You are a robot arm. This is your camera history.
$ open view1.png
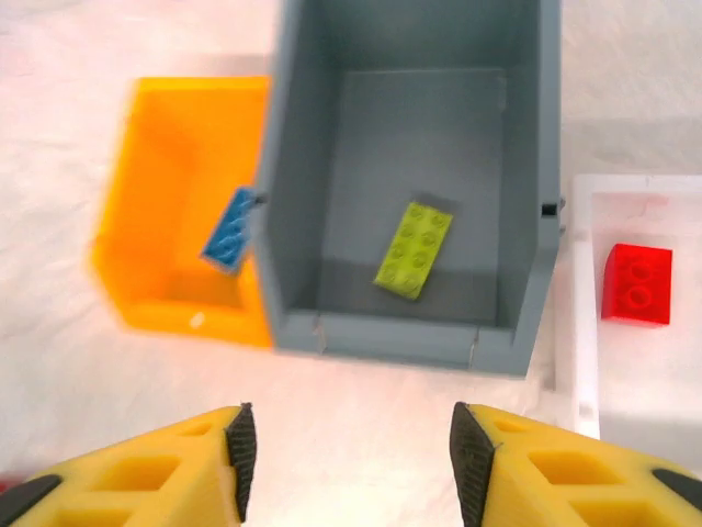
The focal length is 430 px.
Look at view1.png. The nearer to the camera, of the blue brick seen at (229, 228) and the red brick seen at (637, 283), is the red brick.
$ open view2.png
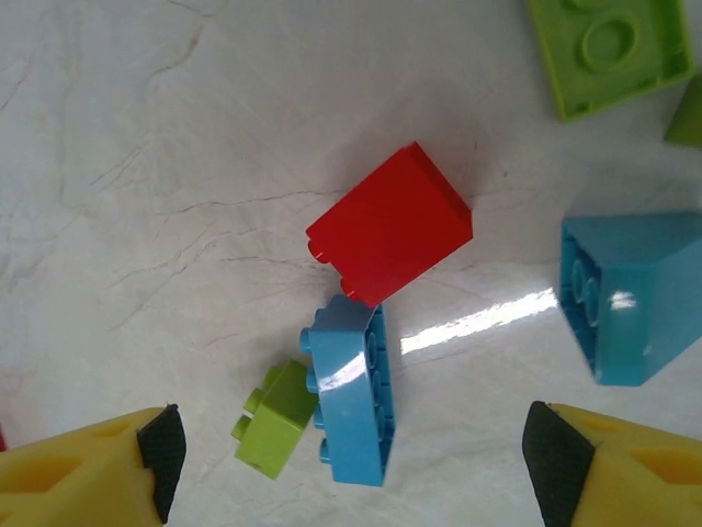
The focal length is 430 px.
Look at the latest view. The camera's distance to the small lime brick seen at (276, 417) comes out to 16 centimetres.
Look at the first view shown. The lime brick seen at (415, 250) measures 3 centimetres across.
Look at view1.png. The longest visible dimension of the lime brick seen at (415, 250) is 7 centimetres.
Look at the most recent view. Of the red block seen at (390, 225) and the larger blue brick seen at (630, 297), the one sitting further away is the red block.
